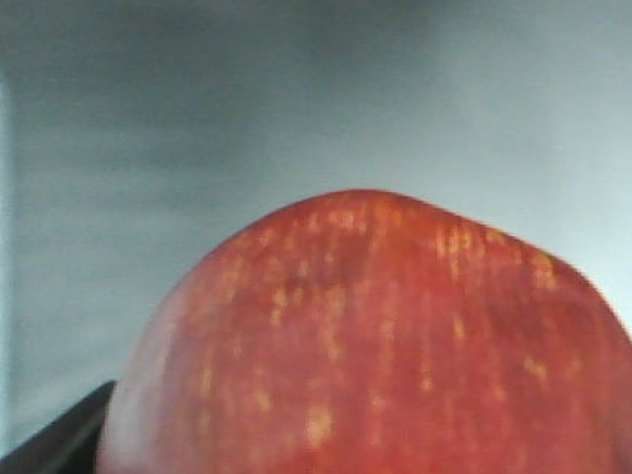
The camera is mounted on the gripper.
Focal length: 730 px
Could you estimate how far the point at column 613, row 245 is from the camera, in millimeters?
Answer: Approximately 287 millimeters.
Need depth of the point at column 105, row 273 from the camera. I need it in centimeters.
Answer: I'd estimate 34.2 centimeters.
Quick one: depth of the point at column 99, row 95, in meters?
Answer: It's about 0.342 meters away.
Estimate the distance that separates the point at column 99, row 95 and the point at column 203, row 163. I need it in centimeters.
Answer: The distance is about 5.8 centimeters.
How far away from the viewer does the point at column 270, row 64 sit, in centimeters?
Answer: Looks like 32.3 centimeters.
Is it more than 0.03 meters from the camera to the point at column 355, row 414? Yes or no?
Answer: yes
